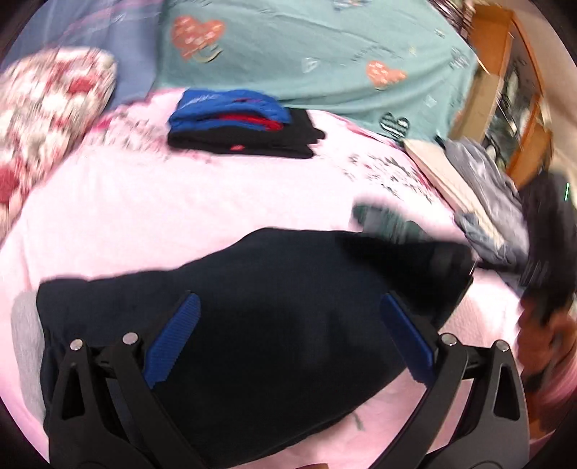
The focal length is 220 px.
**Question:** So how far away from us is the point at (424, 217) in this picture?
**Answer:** 41 cm

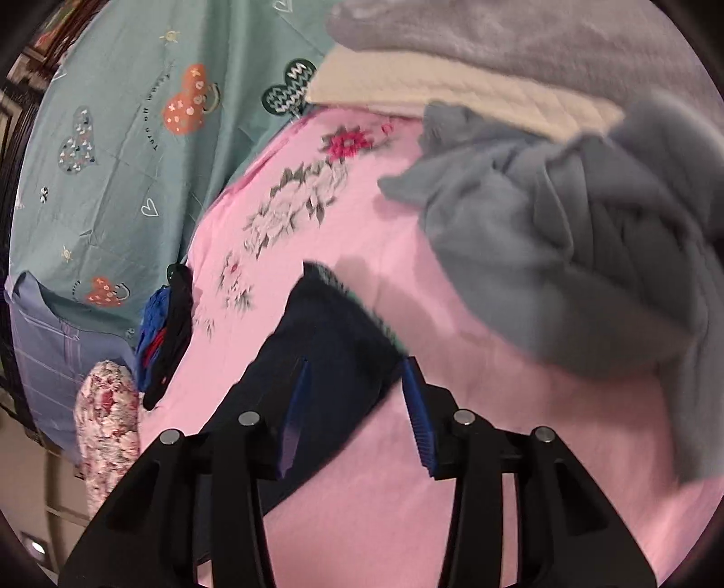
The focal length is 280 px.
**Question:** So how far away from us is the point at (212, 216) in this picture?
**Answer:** 53 cm

